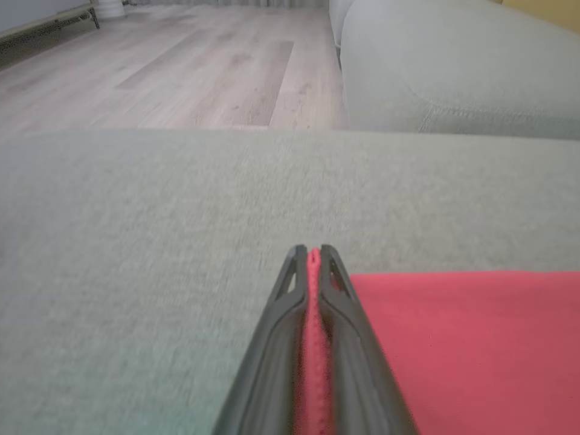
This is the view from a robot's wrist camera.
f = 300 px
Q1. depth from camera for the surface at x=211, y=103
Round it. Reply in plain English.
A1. It's roughly 47 inches from the lens.

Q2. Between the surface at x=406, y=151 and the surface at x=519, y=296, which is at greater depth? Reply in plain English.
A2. The surface at x=406, y=151, I'd say.

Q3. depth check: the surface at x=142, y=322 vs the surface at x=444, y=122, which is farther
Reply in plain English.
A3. The surface at x=444, y=122.

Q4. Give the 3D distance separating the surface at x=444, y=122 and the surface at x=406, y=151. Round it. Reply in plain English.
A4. Best guess: 9 inches.

